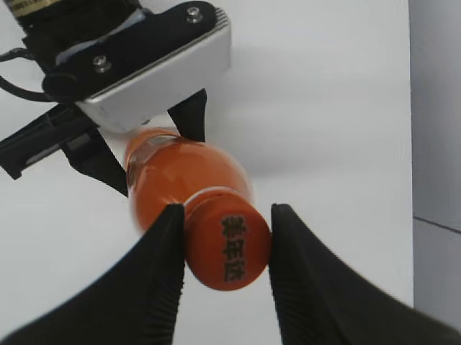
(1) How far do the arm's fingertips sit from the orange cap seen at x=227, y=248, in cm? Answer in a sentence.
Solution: It's 1.0 cm.
